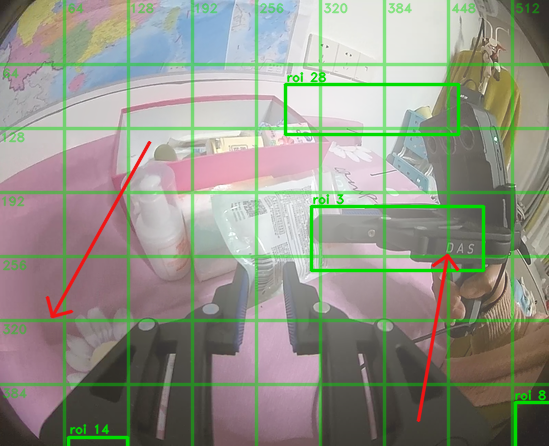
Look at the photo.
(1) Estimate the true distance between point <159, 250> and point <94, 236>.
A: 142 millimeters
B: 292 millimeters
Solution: A
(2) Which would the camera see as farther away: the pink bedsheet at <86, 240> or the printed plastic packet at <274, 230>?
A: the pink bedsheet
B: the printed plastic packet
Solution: A
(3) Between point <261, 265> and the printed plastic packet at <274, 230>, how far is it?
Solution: 21 millimeters.
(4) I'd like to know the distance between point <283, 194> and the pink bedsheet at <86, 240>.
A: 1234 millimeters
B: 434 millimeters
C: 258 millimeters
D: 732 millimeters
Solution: C
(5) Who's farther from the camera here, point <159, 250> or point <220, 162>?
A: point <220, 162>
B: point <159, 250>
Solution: A
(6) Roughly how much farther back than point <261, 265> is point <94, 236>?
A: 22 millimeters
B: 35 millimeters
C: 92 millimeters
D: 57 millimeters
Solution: C
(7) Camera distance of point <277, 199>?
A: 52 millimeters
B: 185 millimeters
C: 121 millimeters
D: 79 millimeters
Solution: C
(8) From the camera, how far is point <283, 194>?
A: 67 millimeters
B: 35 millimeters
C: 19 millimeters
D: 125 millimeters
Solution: D
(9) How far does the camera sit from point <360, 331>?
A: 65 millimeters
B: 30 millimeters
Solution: A
